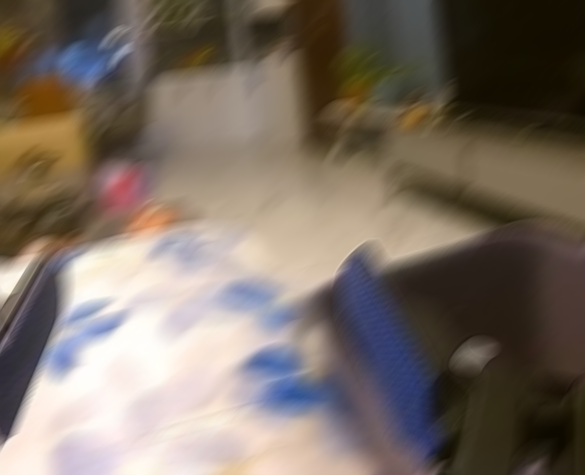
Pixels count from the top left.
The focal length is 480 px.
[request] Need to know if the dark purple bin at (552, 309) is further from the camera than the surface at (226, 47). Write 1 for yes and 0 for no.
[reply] 0
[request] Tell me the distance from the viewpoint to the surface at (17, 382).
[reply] 77 mm
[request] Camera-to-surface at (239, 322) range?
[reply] 372 mm
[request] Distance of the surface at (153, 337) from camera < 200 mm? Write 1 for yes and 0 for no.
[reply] 0
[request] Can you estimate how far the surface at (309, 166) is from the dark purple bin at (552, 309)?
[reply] 3207 mm
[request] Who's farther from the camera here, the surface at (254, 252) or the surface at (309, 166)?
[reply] The surface at (309, 166)
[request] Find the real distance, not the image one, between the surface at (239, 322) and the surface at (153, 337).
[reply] 69 mm
